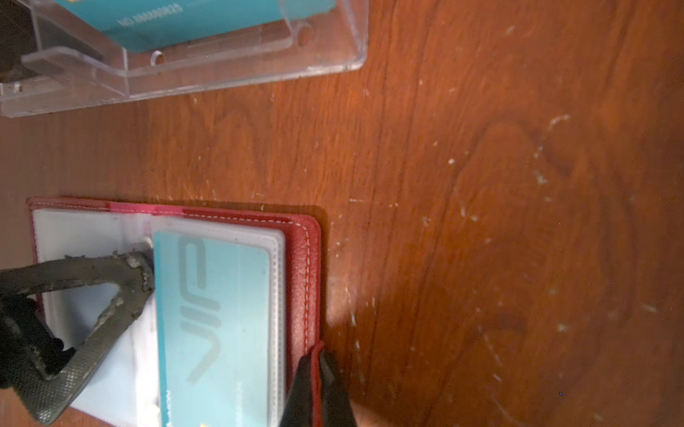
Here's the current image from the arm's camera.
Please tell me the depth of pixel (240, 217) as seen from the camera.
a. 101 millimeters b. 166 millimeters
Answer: a
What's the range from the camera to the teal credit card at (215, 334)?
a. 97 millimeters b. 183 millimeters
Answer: a
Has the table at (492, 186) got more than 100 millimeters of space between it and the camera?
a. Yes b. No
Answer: b
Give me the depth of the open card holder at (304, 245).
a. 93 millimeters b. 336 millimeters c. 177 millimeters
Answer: a
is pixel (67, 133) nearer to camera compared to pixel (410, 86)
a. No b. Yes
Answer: a
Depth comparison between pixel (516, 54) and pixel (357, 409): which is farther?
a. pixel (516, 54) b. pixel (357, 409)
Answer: b
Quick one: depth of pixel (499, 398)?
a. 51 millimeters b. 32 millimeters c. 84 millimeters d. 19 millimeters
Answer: c
